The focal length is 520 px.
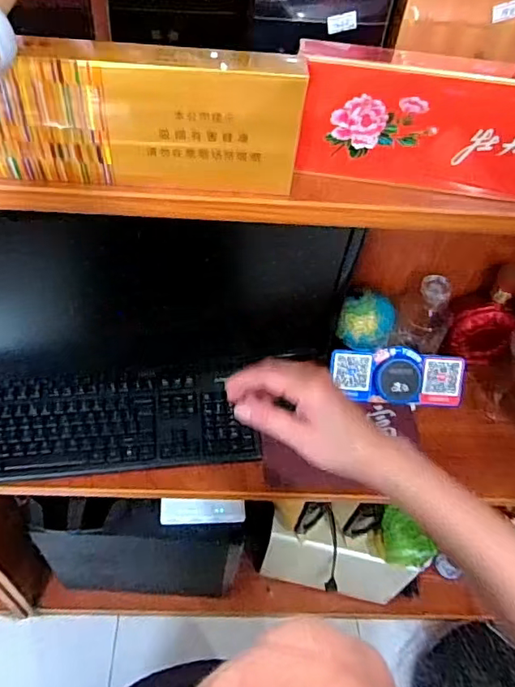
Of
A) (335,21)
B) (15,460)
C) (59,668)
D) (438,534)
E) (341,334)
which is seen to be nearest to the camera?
(335,21)

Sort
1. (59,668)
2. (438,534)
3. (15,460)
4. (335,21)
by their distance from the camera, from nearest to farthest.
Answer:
(335,21)
(438,534)
(15,460)
(59,668)

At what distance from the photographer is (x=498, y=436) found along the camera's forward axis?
88.3cm

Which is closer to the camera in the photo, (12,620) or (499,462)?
(499,462)

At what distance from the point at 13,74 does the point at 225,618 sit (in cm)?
124.2

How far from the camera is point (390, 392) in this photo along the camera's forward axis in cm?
85.4

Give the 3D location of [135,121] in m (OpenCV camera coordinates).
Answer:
(-0.084, -0.152, 0.331)

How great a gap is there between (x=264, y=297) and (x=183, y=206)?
453mm

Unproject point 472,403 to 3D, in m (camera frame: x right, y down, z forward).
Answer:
(0.365, 0.097, 0.915)

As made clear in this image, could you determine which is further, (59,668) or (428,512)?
(59,668)

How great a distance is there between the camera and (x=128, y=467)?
2.486 feet

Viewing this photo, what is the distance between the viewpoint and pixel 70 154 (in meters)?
0.352

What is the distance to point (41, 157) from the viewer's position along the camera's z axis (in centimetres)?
35.4

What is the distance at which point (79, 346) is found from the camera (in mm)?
810

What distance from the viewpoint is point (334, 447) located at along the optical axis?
38.1cm

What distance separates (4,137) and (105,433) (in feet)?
1.654

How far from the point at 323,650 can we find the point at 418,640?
131.3cm

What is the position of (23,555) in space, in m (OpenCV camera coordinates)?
(-0.527, 0.466, 1.202)

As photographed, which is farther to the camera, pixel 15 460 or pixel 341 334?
pixel 341 334

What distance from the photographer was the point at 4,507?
1.185 m

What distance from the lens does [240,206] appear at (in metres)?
0.397

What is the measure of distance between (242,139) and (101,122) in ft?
0.319

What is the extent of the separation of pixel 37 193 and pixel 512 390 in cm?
76.4
